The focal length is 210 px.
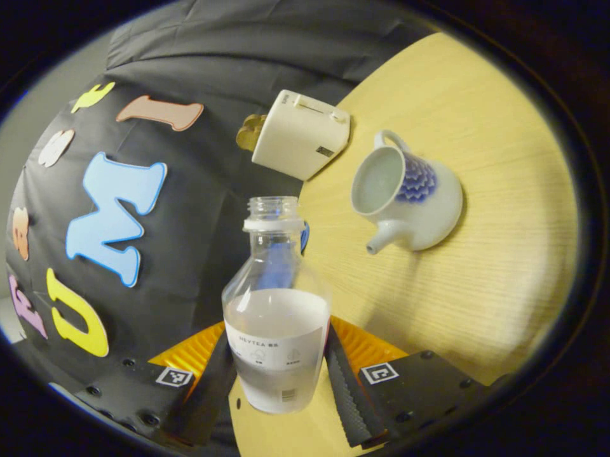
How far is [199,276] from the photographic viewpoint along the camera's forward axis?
0.460 m

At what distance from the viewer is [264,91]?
1.702ft

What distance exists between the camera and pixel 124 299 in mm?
367

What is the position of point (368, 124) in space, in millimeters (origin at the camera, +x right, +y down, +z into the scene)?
(121, -209, 310)

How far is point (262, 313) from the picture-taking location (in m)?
0.087

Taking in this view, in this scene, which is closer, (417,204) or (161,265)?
(417,204)

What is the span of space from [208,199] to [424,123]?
0.498 metres

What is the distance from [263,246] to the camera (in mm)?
104

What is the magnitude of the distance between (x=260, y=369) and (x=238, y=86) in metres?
0.779

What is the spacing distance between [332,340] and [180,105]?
29.43 inches

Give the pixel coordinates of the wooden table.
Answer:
[474,273]

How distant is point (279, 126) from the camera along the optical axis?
1.017 feet

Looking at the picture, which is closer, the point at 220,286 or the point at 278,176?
the point at 220,286

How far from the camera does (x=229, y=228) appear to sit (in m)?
0.496

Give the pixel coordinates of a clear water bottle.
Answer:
(276,305)

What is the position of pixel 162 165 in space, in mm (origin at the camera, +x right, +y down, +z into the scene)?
(-378, -201, 426)

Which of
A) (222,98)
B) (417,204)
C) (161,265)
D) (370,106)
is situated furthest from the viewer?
(222,98)

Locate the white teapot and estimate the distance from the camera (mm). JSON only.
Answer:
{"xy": [405, 196], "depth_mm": 114}

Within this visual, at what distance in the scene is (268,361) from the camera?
83 millimetres

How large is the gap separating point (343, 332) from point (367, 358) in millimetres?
32

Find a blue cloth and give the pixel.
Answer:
(304, 235)
